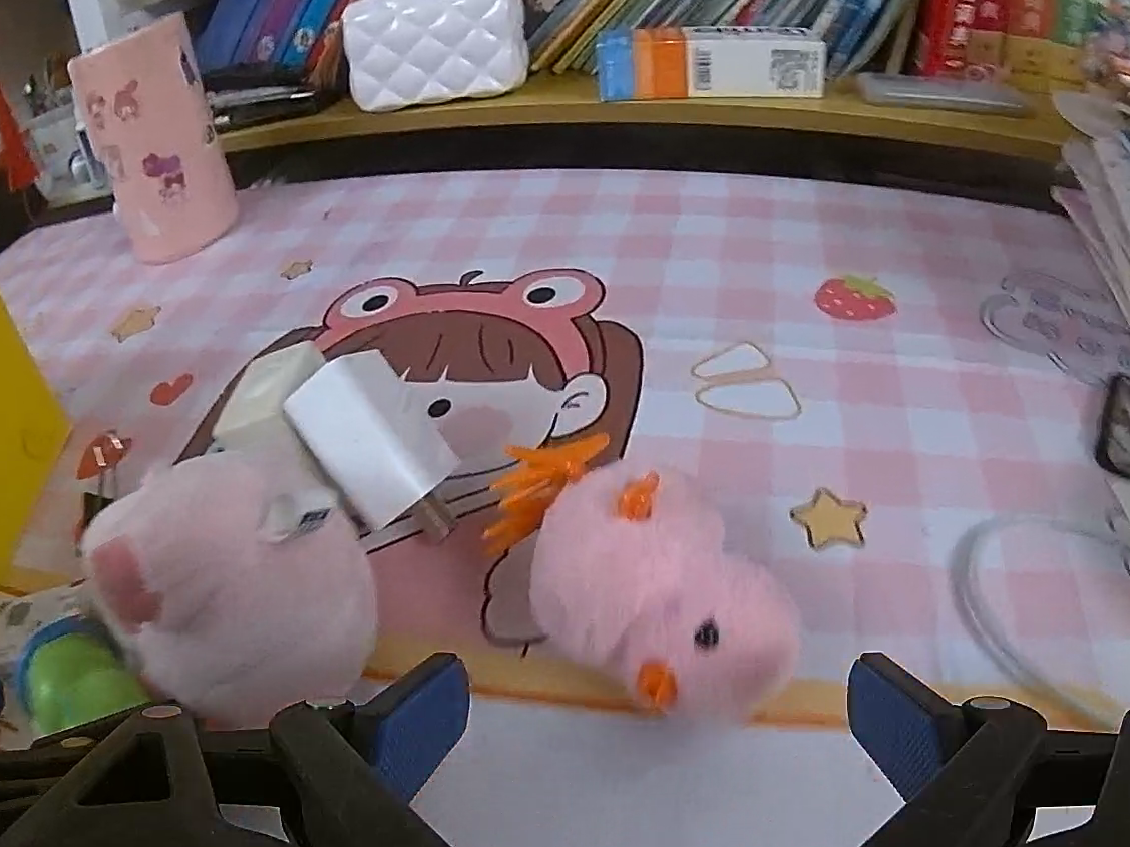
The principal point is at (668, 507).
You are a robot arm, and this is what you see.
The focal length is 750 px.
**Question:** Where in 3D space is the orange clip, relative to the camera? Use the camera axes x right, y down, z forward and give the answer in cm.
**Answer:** (-3.0, 0.1, 20.8)

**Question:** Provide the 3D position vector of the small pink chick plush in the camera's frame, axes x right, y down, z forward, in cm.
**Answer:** (0.4, 2.5, 17.3)

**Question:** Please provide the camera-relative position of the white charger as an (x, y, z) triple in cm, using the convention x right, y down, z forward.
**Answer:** (-8.3, -1.2, 20.9)

